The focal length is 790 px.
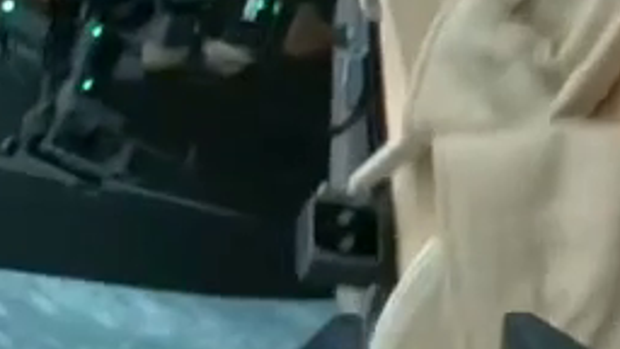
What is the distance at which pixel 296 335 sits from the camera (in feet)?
8.670

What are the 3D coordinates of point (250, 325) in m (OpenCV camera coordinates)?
(-0.192, 0.502, 2.605)

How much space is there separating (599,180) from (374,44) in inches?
14.81

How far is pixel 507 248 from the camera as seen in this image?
24.1 cm

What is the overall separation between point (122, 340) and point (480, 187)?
2307 millimetres

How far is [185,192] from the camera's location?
3103mm

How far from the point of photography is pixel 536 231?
0.238m

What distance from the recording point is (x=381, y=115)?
0.541 meters

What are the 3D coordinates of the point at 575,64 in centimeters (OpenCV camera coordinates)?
(10.5, -4.3, 30.7)

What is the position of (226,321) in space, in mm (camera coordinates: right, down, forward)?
(-269, 483, 2593)

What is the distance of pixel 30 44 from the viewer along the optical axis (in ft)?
2.644

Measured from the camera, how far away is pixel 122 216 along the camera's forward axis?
2.953 meters

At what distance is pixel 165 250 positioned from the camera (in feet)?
9.611

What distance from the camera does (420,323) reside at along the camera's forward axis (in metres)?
0.283

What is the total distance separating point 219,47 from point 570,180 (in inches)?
29.06
